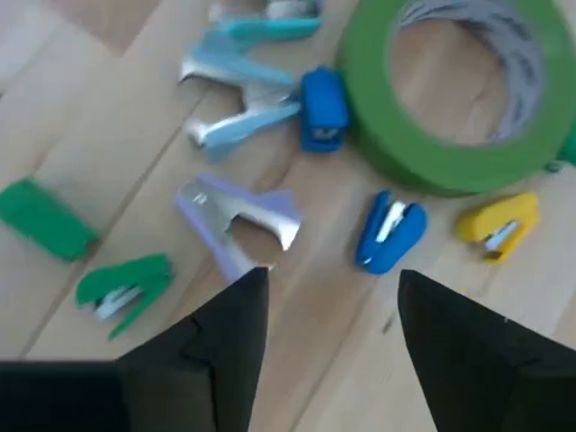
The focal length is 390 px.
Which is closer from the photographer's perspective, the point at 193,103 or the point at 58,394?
the point at 58,394

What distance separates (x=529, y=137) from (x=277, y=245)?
0.13 meters

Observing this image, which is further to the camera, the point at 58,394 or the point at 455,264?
the point at 455,264

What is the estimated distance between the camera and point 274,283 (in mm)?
188

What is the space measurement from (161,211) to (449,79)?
0.17 m

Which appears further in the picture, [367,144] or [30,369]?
[367,144]

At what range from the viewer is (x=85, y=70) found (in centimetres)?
18.8

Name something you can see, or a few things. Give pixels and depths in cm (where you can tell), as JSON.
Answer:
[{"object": "green block", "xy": [40, 219], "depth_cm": 16.1}, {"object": "pale blue staple remover", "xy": [247, 101], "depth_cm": 17.8}, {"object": "small blue stapler", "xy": [390, 228], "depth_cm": 18.2}, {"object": "lilac staple remover", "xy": [214, 216], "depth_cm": 17.4}, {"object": "green stapler", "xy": [126, 288], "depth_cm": 16.8}, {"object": "green tape ring", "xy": [460, 89]}]

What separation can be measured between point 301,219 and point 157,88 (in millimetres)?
95

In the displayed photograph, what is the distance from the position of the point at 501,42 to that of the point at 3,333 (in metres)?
0.28

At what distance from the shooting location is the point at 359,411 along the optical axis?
0.613 feet

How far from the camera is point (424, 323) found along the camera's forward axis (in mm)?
87

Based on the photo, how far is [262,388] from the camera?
0.18 metres

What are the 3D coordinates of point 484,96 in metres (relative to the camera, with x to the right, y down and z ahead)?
(0.107, -0.065, 0.208)

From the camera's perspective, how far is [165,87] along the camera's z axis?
0.628 ft

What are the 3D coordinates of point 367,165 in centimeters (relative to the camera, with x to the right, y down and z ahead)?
(4.1, -2.6, 19.8)

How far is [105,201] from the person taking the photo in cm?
18.4

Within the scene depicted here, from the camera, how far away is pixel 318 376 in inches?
7.34
